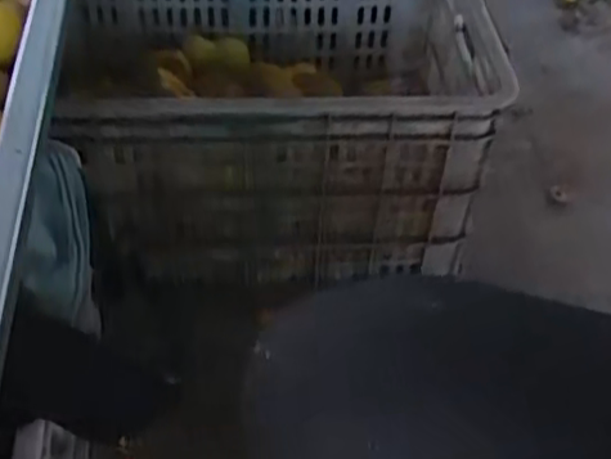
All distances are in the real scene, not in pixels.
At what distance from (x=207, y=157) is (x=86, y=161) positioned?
11.4 centimetres

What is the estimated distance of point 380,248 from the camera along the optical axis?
91.4 centimetres

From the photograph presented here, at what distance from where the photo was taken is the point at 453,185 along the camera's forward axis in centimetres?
84.5

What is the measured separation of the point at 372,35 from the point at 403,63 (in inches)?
2.72

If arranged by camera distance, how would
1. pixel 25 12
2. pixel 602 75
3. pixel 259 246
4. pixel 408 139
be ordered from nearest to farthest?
pixel 25 12
pixel 408 139
pixel 259 246
pixel 602 75

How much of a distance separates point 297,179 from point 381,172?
8.5cm

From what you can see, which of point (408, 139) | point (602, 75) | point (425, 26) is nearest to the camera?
point (408, 139)

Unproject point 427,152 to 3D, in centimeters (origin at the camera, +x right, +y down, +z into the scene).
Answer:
(12.3, -7.7, 83.0)

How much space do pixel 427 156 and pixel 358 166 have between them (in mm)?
74

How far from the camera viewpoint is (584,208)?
1057 mm

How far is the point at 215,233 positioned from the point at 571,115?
0.600m

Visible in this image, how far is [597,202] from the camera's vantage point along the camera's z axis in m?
1.073

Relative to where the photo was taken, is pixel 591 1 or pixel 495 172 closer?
pixel 495 172

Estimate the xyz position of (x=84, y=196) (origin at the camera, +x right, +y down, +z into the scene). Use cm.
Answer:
(-16.2, -2.5, 60.6)

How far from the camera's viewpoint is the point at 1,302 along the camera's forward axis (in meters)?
0.355

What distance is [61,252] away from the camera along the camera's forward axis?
555 mm

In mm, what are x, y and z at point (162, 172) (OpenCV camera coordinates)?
(-139, -55, 806)

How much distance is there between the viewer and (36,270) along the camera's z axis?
528mm

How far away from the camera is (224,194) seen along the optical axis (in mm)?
827

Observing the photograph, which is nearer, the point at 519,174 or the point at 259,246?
the point at 259,246

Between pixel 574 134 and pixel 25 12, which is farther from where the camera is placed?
pixel 574 134

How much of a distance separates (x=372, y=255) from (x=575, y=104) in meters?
0.476

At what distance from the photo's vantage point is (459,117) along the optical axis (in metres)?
0.784
